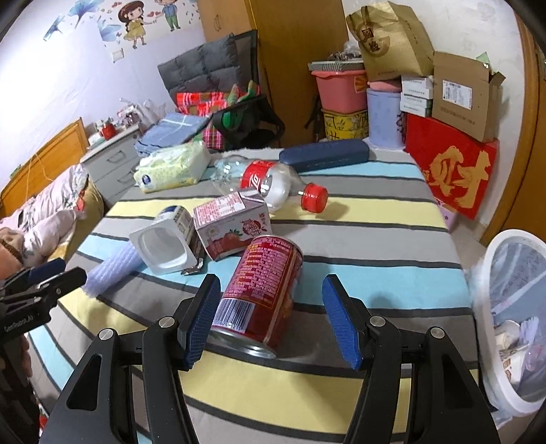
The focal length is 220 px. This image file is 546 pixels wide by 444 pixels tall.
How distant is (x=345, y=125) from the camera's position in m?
0.880

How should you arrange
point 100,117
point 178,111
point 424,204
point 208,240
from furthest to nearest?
point 100,117, point 178,111, point 424,204, point 208,240

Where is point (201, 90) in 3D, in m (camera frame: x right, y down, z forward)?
(-0.287, -0.530, 0.729)

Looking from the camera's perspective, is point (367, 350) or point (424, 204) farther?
point (424, 204)

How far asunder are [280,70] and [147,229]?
90.5 cm

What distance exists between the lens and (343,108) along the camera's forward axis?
2.714 ft

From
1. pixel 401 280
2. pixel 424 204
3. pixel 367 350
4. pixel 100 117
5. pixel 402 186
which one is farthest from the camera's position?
pixel 100 117

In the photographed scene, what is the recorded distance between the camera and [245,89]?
66.2 cm

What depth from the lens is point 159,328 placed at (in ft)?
0.215

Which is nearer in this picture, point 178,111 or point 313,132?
point 178,111

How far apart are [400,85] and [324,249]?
81.3cm

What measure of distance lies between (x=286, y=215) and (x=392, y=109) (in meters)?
0.769

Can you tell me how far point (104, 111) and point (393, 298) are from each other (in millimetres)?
1714

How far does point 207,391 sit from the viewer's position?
0.121 meters

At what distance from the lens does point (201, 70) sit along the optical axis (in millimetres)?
651

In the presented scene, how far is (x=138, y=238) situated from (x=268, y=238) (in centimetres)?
13.5

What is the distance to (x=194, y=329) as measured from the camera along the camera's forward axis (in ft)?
0.231

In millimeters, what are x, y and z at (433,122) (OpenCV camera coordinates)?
(572, -354, 556)

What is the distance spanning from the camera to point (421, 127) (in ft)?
2.018

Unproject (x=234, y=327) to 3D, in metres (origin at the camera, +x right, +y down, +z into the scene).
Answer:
(-0.022, 0.061, 0.115)

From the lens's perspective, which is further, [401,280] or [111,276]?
[111,276]

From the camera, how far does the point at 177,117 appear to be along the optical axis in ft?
2.602

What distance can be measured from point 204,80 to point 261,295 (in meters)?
0.851
